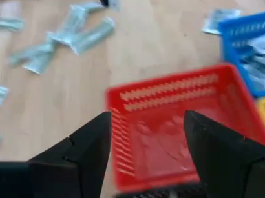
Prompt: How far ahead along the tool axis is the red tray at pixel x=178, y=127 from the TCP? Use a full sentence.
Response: Projected onto the approach axis, the distance from the fingertips to the red tray at pixel x=178, y=127 comes to 5.2 inches.

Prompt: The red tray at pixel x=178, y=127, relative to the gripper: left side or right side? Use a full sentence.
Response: To center on the red tray at pixel x=178, y=127, the arm must translate right.

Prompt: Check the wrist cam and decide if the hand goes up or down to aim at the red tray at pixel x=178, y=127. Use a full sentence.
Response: Per the wrist feed, pointing the jaws at the red tray at pixel x=178, y=127 needs a move down.

